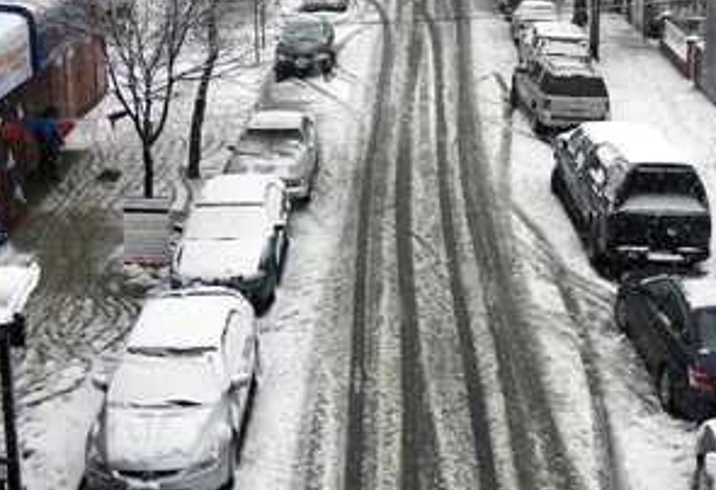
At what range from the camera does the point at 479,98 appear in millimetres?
30286

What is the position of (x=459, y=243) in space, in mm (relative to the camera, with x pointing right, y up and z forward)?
(1773, 21, 20646)

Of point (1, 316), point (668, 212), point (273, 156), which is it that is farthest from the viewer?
point (273, 156)

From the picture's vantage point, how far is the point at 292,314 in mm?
17873

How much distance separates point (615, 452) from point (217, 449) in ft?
15.1

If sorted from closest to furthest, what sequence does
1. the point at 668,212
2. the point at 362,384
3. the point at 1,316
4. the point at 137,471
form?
the point at 1,316
the point at 137,471
the point at 362,384
the point at 668,212

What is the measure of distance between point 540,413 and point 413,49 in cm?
2226

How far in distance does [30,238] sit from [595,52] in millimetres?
18910

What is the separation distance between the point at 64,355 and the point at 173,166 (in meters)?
8.95

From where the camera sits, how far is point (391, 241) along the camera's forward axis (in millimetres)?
20843

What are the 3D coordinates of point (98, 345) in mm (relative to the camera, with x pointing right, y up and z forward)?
(-3559, -1379, 16896)

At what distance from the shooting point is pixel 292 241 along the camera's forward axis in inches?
824

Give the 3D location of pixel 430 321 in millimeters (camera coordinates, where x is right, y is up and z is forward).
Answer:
(1076, -1123, 17571)

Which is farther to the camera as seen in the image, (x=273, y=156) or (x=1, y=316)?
(x=273, y=156)

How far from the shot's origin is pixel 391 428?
14.5m

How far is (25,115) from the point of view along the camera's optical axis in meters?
24.6

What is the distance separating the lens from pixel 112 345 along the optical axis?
1688 centimetres

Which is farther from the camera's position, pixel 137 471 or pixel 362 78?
pixel 362 78

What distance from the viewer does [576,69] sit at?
27.0 meters

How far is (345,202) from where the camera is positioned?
2289cm

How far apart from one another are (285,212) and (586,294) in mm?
5232

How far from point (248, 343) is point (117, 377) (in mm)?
1889

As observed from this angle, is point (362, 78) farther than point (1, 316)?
Yes
